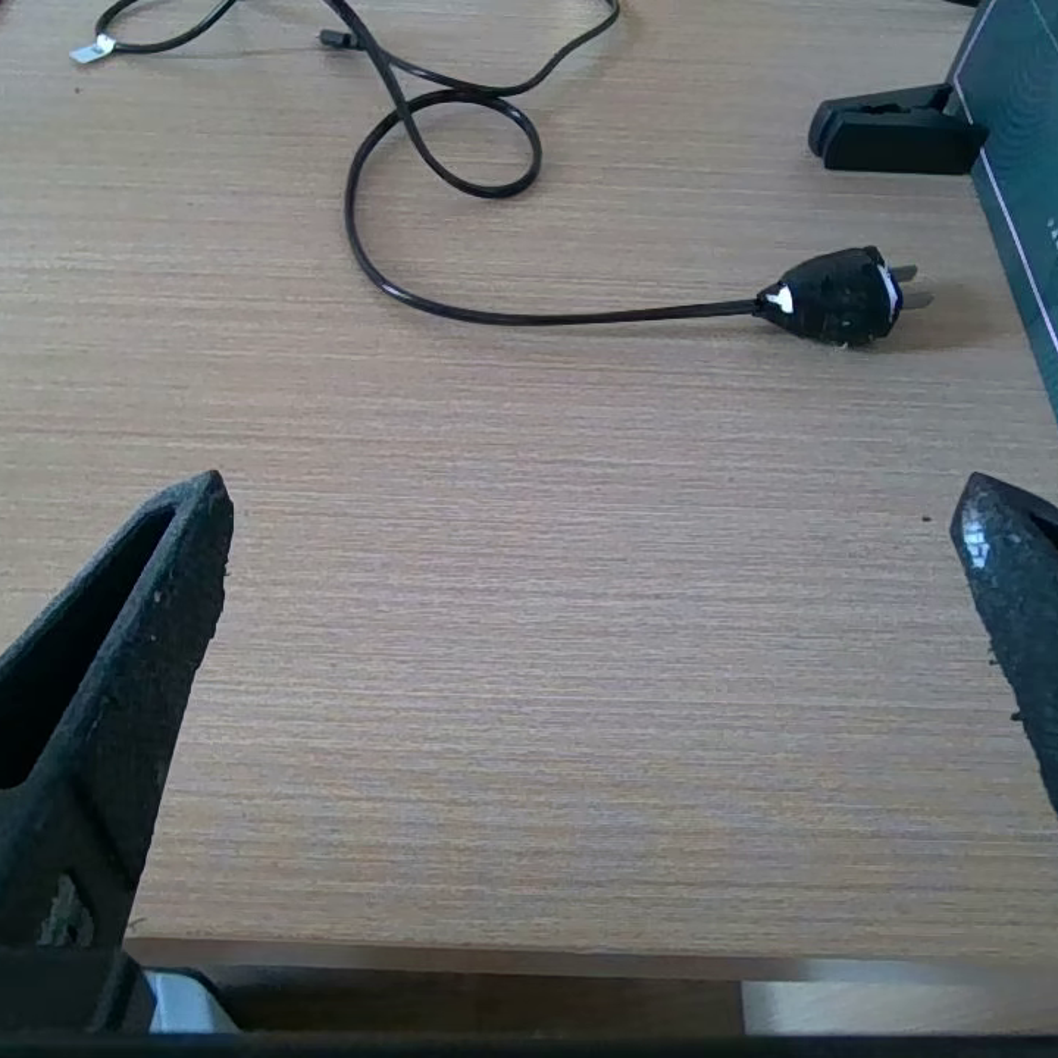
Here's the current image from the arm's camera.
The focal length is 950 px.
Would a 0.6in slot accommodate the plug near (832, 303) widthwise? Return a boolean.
False
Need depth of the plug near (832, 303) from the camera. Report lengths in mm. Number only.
344
